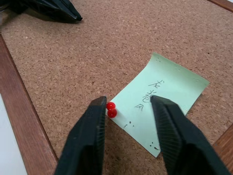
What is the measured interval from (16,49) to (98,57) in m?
0.09

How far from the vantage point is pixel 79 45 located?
148 millimetres

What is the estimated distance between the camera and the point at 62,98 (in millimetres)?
115

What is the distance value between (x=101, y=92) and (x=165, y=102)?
5.4 centimetres

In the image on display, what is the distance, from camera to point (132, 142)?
0.321ft

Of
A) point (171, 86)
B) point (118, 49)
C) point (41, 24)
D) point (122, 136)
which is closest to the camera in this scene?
point (122, 136)

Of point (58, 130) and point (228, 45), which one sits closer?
point (58, 130)

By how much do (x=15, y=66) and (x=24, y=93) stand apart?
34 millimetres

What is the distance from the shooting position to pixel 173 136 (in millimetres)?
63

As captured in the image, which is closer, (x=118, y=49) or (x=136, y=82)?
(x=136, y=82)

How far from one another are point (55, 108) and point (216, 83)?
0.14 meters

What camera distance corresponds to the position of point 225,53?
0.14 metres

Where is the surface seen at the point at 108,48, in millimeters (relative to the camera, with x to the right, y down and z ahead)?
(-6, -39, 146)

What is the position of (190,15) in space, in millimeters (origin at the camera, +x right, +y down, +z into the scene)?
(97, -92, 180)

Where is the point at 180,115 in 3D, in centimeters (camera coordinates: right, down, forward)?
(3.2, 1.4, 6.9)

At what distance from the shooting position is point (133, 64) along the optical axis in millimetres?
135

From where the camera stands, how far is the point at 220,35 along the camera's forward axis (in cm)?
16.0

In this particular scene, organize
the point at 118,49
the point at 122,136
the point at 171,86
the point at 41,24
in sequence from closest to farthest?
the point at 122,136 < the point at 171,86 < the point at 118,49 < the point at 41,24

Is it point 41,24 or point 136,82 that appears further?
point 41,24

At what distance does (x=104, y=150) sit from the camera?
95 mm

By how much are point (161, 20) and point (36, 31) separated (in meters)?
0.15

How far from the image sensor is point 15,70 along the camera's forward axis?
12.8 cm

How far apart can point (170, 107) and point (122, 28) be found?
119 mm
